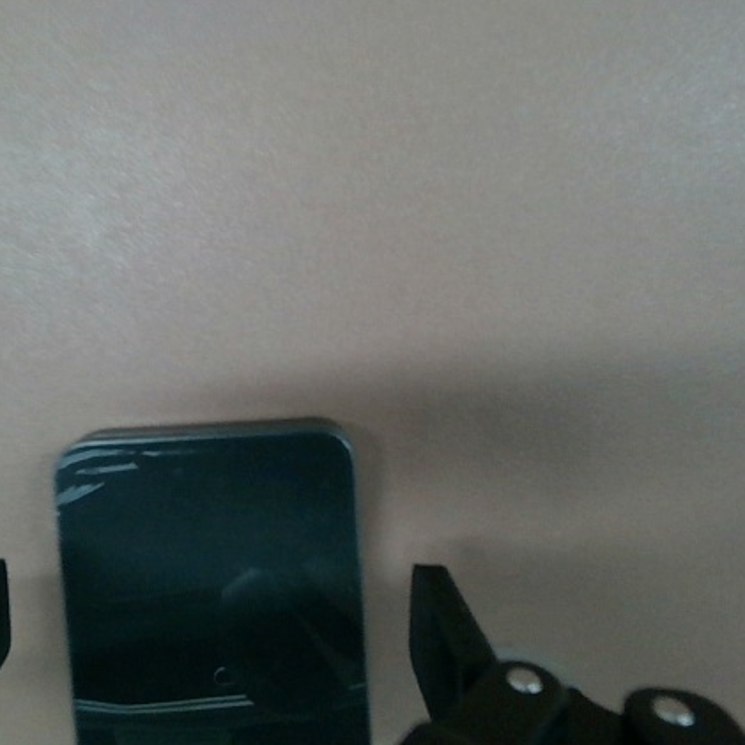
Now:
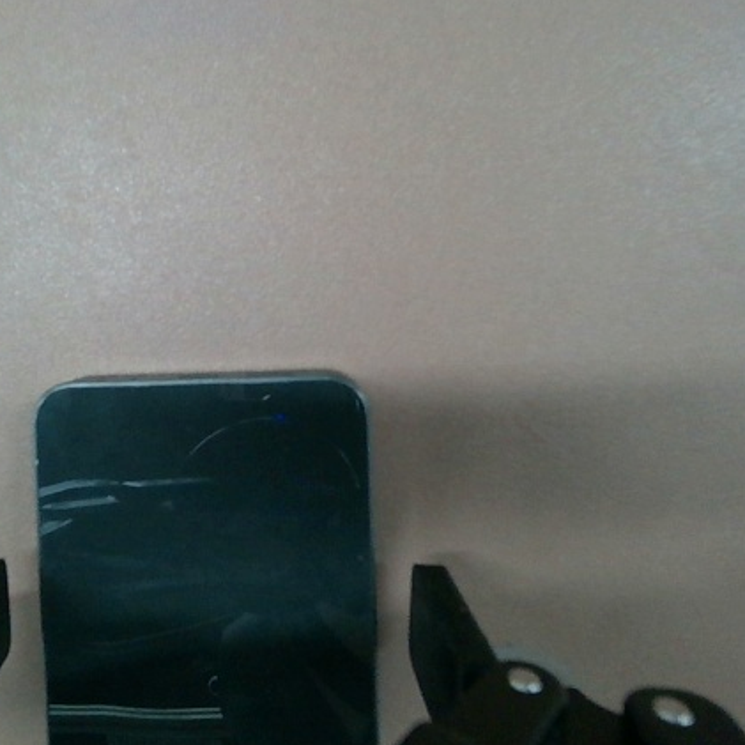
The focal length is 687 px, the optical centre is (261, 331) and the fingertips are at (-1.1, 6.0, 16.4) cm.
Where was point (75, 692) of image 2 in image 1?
[94, 690]
